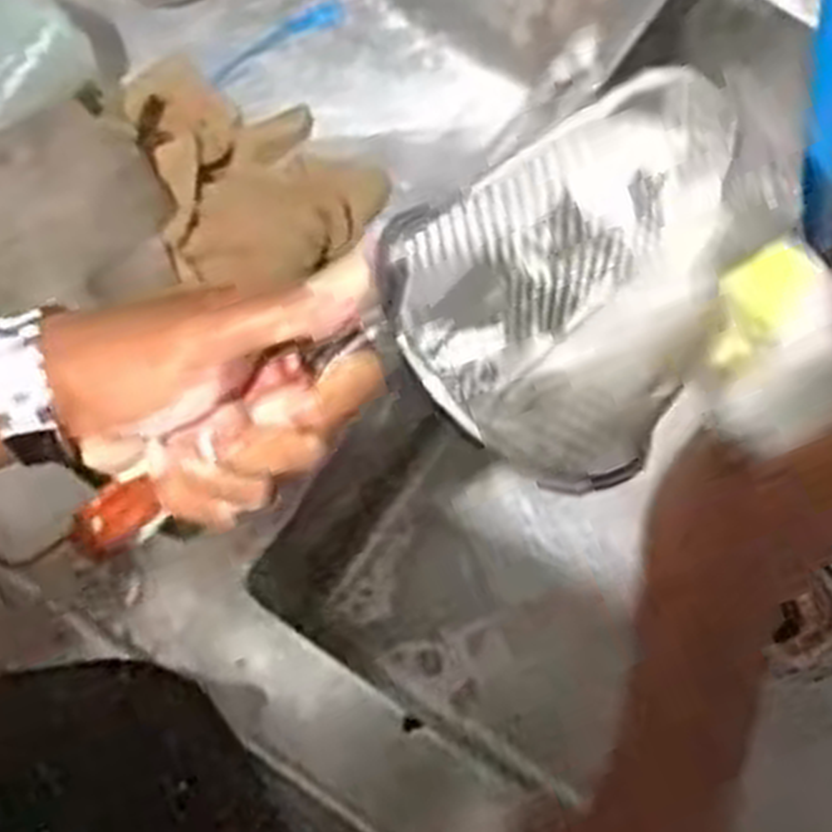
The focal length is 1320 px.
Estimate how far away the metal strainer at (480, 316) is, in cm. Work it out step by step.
Edge pixels: (76, 540), (738, 143)
Real span ≈ 29.4 cm
Span in pixels = √((738 − 76)² + (540 − 143)²) = 772 px
Depth = focal length × real span / span in pixels = 1320 × 29.4 / 772 = 50.3 cm
